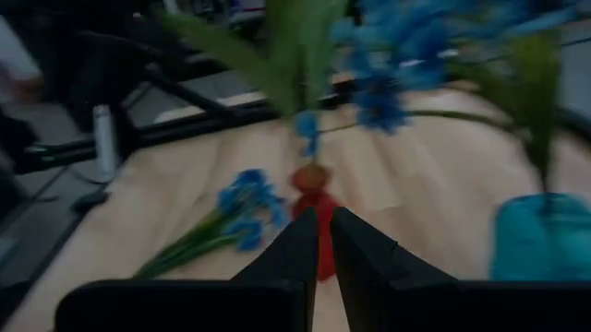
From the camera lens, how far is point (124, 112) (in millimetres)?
595

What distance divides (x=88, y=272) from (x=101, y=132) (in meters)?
0.29

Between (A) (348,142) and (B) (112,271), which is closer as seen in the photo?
(B) (112,271)

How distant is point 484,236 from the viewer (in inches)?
11.75

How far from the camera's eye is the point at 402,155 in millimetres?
431

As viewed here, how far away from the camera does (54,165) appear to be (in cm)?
63.8

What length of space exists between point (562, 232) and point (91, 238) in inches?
20.43

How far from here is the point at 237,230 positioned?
0.36m

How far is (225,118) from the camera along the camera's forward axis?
1.999ft

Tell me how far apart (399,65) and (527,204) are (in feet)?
0.51

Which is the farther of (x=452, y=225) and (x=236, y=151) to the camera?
(x=236, y=151)

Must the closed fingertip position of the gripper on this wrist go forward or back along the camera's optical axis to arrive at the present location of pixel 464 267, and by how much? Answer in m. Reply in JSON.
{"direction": "forward", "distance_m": 0.167}

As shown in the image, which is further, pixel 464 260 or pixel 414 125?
pixel 414 125

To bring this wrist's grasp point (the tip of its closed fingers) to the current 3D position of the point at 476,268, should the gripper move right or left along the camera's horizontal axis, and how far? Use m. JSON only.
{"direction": "right", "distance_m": 0.153}

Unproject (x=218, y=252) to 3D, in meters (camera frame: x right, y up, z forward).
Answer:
(-0.094, -0.100, 0.353)

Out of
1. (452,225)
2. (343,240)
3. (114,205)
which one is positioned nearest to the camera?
(343,240)

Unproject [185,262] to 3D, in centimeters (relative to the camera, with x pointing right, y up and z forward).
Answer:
(-13.2, -11.2, 35.1)

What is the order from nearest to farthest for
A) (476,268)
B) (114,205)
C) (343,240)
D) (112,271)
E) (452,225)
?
(343,240) → (476,268) → (452,225) → (112,271) → (114,205)

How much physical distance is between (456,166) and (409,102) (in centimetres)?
19.9

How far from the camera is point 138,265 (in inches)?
14.24

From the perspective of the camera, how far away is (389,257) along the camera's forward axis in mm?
67

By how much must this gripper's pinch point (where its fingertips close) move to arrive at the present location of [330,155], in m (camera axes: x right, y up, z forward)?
(0.039, 0.037, 0.358)

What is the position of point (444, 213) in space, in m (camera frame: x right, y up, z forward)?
(0.163, -0.051, 0.332)

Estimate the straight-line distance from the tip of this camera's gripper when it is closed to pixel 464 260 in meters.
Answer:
0.24

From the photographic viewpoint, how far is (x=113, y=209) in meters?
0.47

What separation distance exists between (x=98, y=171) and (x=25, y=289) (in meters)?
0.25

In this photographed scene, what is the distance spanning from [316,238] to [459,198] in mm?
321
